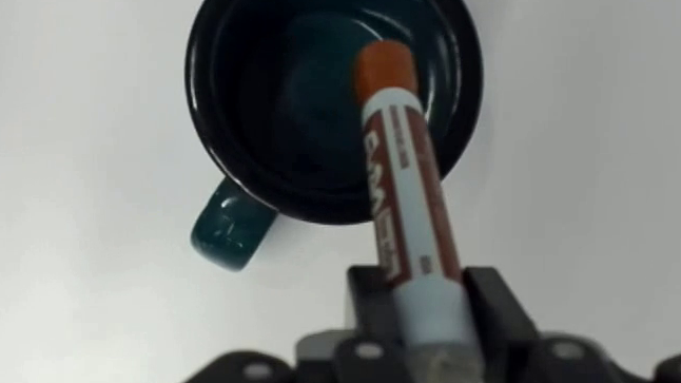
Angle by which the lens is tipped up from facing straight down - 4 degrees
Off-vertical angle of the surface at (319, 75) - 85 degrees
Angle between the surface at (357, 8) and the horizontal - 85 degrees
